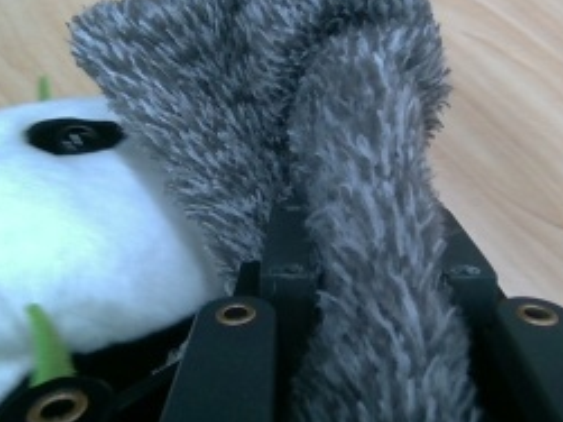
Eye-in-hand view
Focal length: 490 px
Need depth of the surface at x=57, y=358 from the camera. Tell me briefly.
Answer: Roughly 12.2 centimetres.
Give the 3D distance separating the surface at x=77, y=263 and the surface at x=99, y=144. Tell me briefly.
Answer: About 3.2 centimetres.
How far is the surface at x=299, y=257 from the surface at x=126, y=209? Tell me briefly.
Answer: 5.6 centimetres or so.
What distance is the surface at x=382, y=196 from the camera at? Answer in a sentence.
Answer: The surface at x=382, y=196 sits about 8.2 centimetres away.
